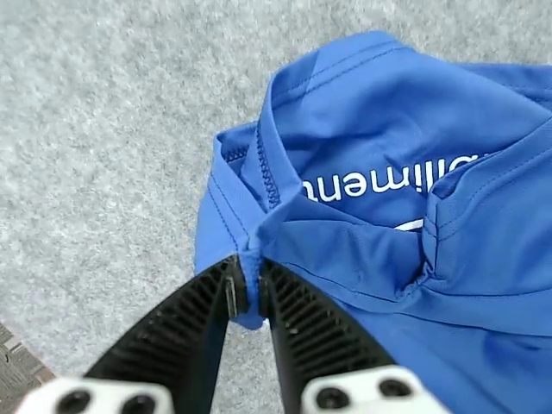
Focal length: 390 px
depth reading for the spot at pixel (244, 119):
0.21 m
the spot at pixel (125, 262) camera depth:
0.23 m
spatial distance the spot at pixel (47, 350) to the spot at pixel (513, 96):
0.29 m
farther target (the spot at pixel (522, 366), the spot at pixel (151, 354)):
the spot at pixel (522, 366)
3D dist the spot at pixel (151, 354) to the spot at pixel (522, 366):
0.21 m
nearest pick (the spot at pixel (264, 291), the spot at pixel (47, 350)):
the spot at pixel (264, 291)
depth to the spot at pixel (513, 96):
0.18 m
